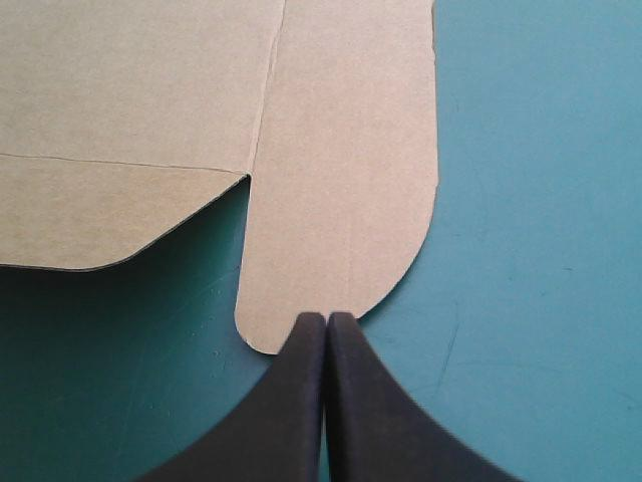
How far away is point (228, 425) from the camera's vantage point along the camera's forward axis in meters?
0.073

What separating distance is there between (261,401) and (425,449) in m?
0.027

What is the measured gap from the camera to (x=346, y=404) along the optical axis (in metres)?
0.080

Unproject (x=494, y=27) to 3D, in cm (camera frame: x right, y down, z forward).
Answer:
(9.6, -10.5, 27.5)

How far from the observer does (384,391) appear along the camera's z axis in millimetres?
84

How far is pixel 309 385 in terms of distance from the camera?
8.6 cm

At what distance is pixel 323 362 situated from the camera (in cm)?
9.8

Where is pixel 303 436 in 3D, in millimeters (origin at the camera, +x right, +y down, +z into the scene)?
(-2, 31, 70)

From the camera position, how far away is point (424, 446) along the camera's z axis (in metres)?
0.068

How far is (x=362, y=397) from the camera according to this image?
0.082 metres

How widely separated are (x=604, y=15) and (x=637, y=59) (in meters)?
0.033

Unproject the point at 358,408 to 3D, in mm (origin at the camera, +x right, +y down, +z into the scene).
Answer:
(6, 30, 78)

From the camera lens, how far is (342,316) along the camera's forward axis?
0.114 m

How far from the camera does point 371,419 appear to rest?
75 mm
